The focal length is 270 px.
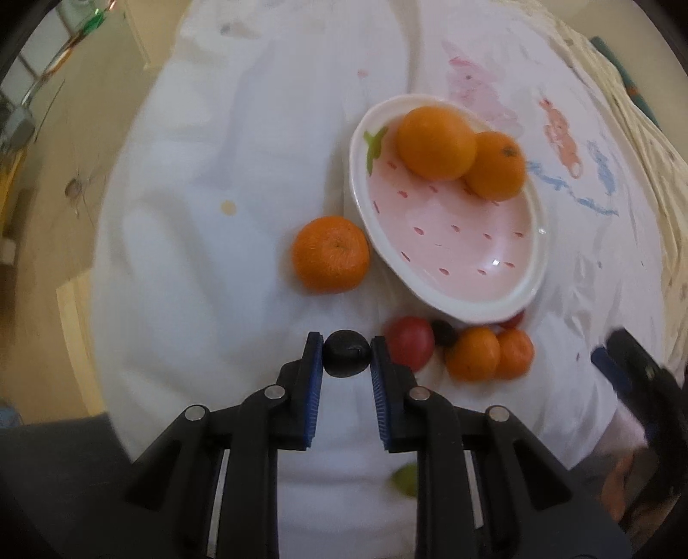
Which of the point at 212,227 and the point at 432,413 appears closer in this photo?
the point at 432,413

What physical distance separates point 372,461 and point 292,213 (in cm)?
17.4

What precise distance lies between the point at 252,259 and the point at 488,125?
0.245 meters

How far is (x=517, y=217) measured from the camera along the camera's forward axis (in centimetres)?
21.5

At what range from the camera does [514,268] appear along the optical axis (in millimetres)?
201

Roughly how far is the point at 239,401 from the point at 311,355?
0.076 meters

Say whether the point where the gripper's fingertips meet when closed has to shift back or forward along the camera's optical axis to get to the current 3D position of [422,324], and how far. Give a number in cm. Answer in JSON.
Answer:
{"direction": "forward", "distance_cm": 3.3}

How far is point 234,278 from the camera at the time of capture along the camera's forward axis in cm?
14.1

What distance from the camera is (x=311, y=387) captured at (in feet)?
0.274

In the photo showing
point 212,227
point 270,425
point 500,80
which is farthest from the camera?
point 500,80

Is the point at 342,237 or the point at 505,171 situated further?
the point at 505,171

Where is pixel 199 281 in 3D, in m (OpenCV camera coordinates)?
(-0.082, 0.003, 0.133)

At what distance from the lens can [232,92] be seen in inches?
5.49

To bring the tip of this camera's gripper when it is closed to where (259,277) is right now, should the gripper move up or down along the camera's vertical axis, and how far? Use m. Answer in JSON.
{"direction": "up", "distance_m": 0.034}

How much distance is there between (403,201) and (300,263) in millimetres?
99

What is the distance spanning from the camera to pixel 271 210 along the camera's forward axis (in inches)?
6.05

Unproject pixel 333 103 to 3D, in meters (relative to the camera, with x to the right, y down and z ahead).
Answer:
(-0.010, -0.134, 0.175)

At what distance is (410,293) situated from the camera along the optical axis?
7.00 inches

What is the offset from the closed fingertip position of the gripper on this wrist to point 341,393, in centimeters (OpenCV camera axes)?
(-0.3, 4.0, 2.6)

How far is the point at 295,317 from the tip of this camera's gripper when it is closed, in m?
0.039

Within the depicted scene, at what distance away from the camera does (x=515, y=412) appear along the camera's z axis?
17.7cm

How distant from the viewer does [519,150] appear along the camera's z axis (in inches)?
6.81

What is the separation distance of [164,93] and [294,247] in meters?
0.175

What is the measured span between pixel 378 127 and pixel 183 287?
0.563 ft

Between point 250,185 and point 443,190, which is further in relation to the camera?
point 443,190

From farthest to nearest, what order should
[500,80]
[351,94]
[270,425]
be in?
[500,80] > [351,94] > [270,425]

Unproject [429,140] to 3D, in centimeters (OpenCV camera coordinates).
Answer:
(5.8, -9.3, 16.0)
